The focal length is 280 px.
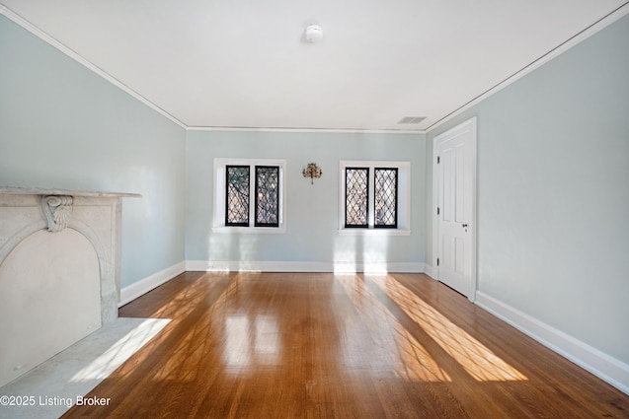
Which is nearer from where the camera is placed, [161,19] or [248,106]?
[161,19]

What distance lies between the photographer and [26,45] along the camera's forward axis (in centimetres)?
222

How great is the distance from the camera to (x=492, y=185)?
328 cm

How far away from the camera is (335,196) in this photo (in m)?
5.05

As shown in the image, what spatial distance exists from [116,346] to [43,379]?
0.50 metres

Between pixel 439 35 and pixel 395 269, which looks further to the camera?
pixel 395 269

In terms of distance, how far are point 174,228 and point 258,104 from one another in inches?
95.7

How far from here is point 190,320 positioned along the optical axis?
292 cm

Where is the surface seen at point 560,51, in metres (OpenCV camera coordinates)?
(2.10, -1.35, 2.41)

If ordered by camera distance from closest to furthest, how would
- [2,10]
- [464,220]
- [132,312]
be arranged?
[2,10]
[132,312]
[464,220]

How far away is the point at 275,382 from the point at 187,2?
105 inches

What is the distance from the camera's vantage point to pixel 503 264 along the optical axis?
122 inches

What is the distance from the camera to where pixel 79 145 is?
273 cm

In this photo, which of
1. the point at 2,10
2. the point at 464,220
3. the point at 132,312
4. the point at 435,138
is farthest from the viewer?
the point at 435,138

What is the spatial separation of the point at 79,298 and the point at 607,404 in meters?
3.98

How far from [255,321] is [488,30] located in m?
3.29

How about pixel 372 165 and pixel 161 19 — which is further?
pixel 372 165

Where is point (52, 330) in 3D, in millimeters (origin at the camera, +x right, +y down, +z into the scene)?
(-2053, 953, 2224)

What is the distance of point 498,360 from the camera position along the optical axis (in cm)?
225

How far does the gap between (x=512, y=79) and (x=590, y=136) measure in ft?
3.67

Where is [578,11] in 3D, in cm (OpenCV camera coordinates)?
(184, -139, 197)

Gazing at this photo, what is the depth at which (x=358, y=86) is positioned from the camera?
3204 mm

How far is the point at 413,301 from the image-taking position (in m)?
3.60
